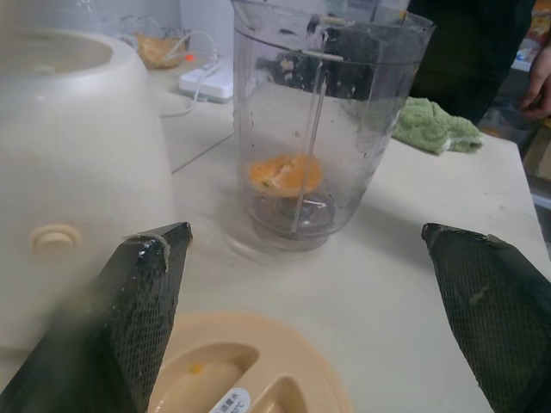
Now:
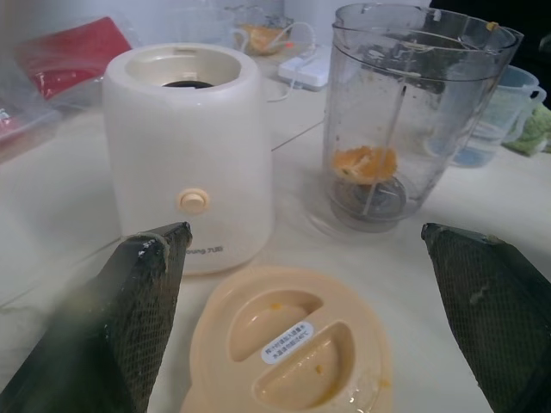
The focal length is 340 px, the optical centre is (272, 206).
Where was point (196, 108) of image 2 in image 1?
[38, 105]
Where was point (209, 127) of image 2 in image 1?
[65, 133]
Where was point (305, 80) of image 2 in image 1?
[209, 91]
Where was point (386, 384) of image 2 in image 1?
out of view
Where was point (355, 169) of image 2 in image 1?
[277, 180]
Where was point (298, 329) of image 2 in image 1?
[229, 401]
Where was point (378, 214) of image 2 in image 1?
[308, 230]
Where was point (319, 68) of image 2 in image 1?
[224, 79]
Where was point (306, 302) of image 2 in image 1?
[238, 356]
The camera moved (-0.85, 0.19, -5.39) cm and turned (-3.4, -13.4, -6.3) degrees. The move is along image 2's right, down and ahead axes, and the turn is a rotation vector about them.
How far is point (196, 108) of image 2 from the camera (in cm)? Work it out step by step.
In image 1: (38, 105)
Lens distortion: small
With the camera's turn undone = (38, 105) rotated by (3.4, 13.4, 6.3) degrees = (149, 77)
Disparity in x = 149 − 196 = -47 px
Pixels from centre = 149 − 272 = -123 px
Depth = (focal length × move right − pixels from centre × move ahead) ÷ disparity = (340 × (-0.85) − (-123) × (-5.39)) ÷ (-47) = (-289 − 662.97) ÷ (-47) = -951.97 ÷ (-47) = 20.3 cm
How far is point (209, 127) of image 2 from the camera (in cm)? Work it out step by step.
In image 1: (65, 133)
Lens distortion: small
With the camera's turn undone = (65, 133) rotated by (3.4, 13.4, 6.3) degrees = (169, 104)
Disparity in x = 169 − 209 = -40 px
Pixels from centre = 169 − 272 = -103 px
Depth = (focal length × move right − pixels from centre × move ahead) ÷ disparity = (340 × (-0.85) − (-103) × (-5.39)) ÷ (-40) = (-289 − 555.17) ÷ (-40) = -844.17 ÷ (-40) = 21.1 cm
